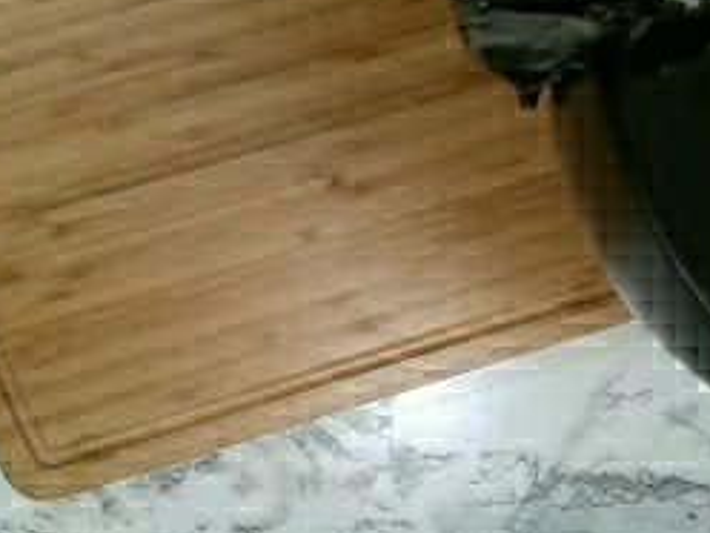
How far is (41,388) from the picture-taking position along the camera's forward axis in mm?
441

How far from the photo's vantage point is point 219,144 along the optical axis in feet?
1.464

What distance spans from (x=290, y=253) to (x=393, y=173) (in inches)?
2.58

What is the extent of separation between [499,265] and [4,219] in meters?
0.246

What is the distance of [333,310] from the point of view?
1.445ft

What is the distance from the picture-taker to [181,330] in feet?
1.446

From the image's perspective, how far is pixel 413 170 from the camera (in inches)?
17.42

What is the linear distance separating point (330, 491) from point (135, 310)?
0.133 meters

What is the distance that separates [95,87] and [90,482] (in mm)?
194

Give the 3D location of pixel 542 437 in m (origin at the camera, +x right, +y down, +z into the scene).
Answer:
(0.096, 0.087, 0.448)

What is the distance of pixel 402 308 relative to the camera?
17.33 inches

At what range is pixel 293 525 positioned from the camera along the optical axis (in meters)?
0.451

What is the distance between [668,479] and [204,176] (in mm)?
281

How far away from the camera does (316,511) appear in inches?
17.75

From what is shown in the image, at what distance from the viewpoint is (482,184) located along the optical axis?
44.1cm

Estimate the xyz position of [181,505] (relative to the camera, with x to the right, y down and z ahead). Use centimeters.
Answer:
(-8.7, 12.0, 45.4)

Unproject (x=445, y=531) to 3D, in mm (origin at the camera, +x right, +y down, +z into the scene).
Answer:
(46, 134, 448)

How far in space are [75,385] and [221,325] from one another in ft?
0.248
